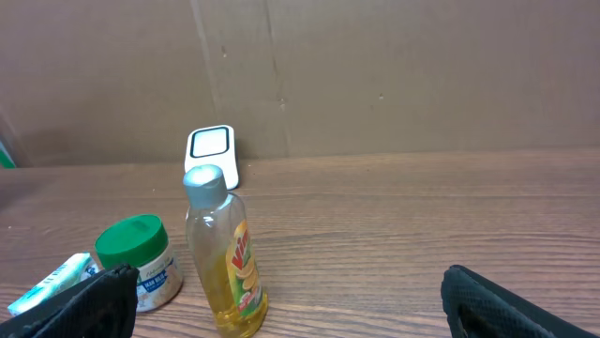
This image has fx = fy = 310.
Along the approach axis only, how far from the fingertips to the teal packet near (78, 268) (cm)? Format: JSON
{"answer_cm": 15.9}
teleop check: sideways distance from claw to the teal packet near (78, 268) (cm)? Format: JSON Count right as positive.
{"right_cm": -22.1}
